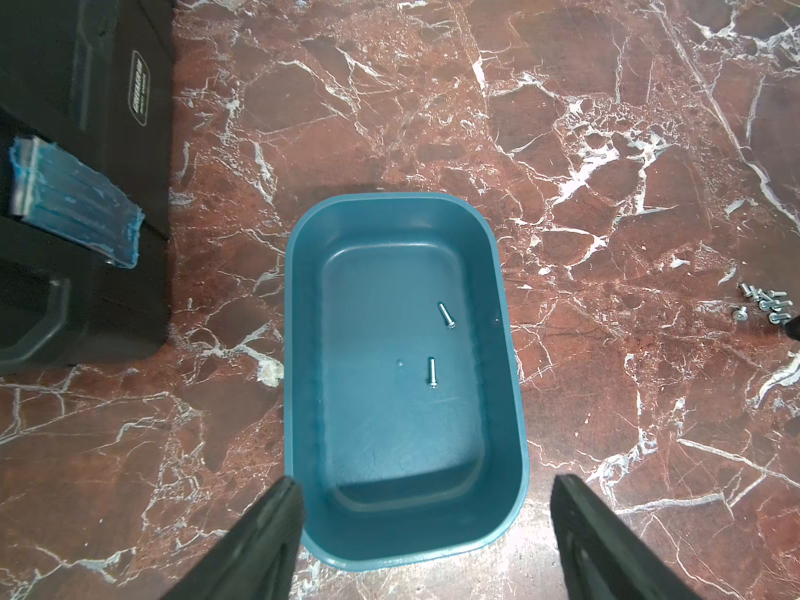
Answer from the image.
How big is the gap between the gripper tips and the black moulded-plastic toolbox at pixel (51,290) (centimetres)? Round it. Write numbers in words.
Twenty-two centimetres

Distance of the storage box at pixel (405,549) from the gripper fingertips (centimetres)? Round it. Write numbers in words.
Sixteen centimetres

